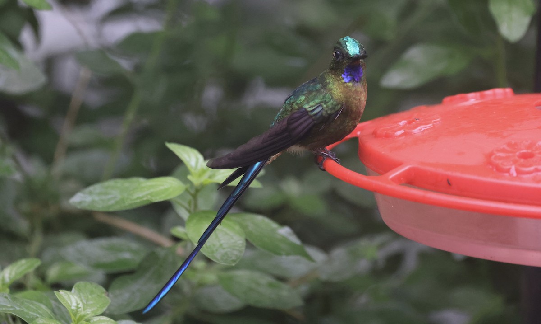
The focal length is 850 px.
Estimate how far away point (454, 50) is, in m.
0.566
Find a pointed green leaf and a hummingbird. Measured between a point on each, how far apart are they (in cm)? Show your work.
Pointed green leaf: at (127, 193), depth ≈ 42.5 cm
Hummingbird: at (296, 131), depth ≈ 42.4 cm
Difference in the image plane ≈ 9.0 cm
Depth difference = 42.5 − 42.4 = 0.1 cm
Straight-line distance = √(difference in the image plane² + depth difference²) = √(9.0² + 0.1²) = 9.0 cm
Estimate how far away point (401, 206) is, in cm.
40.3
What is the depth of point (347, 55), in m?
0.442
